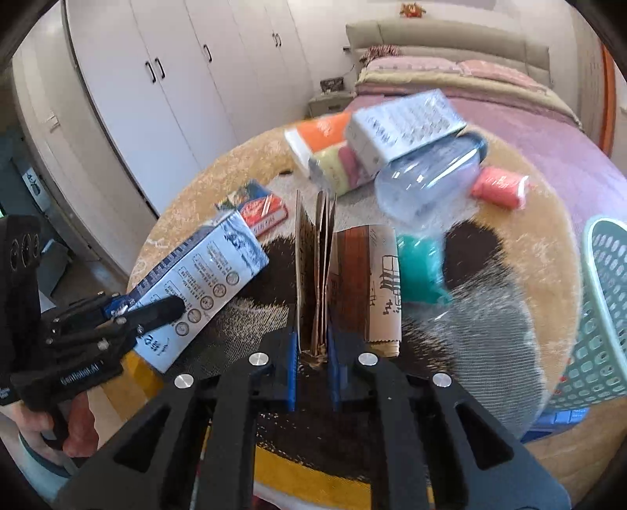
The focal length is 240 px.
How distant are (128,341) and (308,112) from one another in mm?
2422

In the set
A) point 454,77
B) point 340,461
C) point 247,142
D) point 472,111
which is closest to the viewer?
point 340,461

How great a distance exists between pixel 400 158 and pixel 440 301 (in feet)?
0.406

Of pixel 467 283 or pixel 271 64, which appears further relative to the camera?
pixel 271 64

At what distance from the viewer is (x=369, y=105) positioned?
3.667 feet

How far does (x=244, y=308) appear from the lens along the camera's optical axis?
18.6 cm

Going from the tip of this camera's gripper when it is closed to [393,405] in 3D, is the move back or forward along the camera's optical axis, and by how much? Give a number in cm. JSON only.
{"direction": "back", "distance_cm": 7.1}

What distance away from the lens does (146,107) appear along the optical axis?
727mm

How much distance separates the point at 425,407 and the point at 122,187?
45.92 inches

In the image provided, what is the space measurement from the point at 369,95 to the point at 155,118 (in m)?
1.259

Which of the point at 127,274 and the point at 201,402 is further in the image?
the point at 127,274

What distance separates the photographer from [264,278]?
0.202 meters

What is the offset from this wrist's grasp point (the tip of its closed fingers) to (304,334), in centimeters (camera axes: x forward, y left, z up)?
(-2.5, 0.5, 0.1)

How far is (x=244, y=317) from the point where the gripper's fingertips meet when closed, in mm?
77

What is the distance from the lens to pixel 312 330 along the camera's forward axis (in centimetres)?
10.5

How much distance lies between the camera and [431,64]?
1.101m

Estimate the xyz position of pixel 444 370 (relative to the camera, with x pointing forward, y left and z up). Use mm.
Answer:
(116, -78, -69)

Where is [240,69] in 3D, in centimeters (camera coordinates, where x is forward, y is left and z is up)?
(117.8, 47.2, 120.2)

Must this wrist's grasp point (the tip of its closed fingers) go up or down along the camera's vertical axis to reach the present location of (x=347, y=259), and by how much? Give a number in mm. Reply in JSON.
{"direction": "up", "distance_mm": 34}

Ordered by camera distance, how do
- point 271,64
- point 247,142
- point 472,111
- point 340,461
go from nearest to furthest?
point 340,461, point 247,142, point 472,111, point 271,64

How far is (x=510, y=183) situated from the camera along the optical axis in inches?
6.58

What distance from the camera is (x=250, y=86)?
1312mm

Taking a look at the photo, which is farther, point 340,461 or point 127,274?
point 127,274

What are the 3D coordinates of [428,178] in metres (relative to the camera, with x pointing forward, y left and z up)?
(0.179, -0.097, 0.064)

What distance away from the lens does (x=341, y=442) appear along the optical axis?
0.107m

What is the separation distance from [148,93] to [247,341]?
117.4 cm

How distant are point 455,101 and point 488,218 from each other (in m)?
1.359
